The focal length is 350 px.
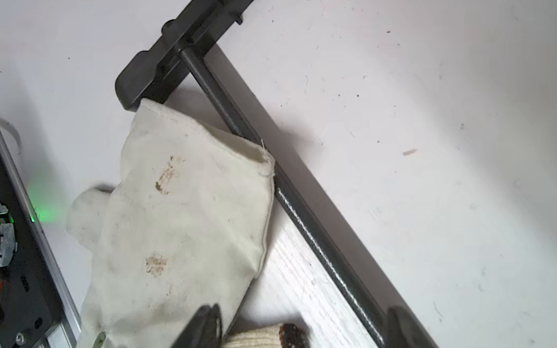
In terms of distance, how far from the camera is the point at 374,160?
0.709 ft

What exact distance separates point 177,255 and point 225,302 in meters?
0.05

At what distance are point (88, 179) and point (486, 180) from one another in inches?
12.07

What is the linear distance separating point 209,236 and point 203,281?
2.8 cm

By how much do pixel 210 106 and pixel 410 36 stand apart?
14.8cm

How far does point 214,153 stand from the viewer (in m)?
0.23

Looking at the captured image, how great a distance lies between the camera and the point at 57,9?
0.34 m

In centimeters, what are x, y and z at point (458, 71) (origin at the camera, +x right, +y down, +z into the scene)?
(10.4, -5.5, 19.4)

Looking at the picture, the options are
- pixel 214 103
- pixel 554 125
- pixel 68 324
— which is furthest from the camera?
pixel 68 324

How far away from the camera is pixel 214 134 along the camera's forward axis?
228mm

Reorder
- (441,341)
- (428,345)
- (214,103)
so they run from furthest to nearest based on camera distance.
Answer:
1. (214,103)
2. (441,341)
3. (428,345)

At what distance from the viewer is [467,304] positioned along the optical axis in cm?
19.9

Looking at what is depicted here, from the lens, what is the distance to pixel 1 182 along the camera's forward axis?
355mm

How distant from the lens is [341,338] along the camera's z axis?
0.754 feet

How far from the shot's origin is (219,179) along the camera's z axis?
0.24 meters

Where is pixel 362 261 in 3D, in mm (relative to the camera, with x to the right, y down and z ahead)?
(51, 48, 222)

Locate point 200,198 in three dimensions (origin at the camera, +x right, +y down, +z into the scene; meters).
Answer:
(-0.055, 0.015, 0.262)

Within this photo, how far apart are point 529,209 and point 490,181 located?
22 millimetres

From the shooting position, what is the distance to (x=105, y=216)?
0.940 feet

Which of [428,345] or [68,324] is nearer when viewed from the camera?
[428,345]

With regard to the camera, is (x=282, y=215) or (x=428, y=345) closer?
(x=428, y=345)

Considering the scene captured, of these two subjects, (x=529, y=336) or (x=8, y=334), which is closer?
(x=529, y=336)

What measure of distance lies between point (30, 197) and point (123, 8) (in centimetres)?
18.9
